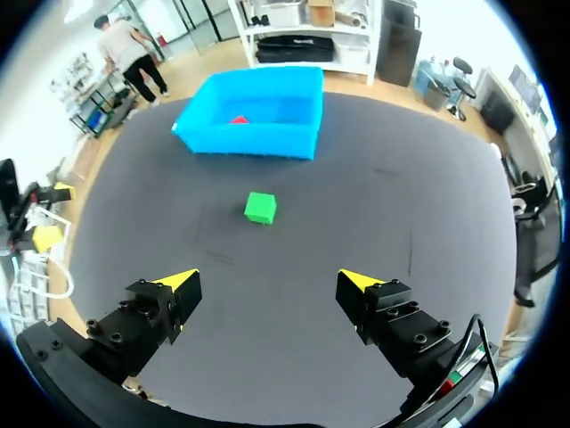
Operator: I want the one farther from the camera, the red cube at column 238, row 118 or the spot at pixel column 263, row 217.
Robot: the red cube at column 238, row 118
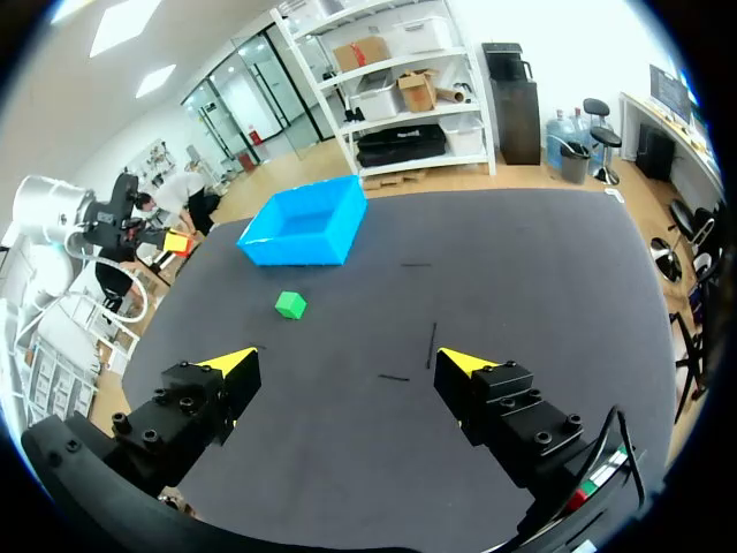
Operator: I want the one farther from the camera, the green cube at column 290, row 302 or the spot at pixel column 324, row 198.
Robot: the spot at pixel column 324, row 198
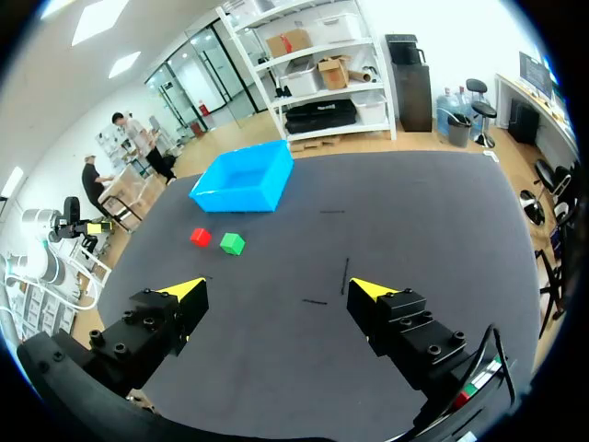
Operator: I want the one farther from the camera, the red cube at column 201, row 237 or the green cube at column 232, row 244.
Robot: the red cube
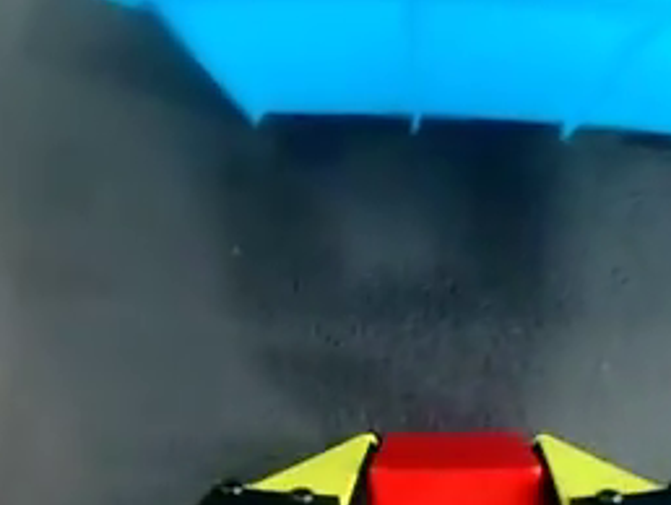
Operator: I want the one farther from the camera, the spot at pixel column 279, row 495 or the spot at pixel column 456, row 126.
Robot: the spot at pixel column 456, row 126
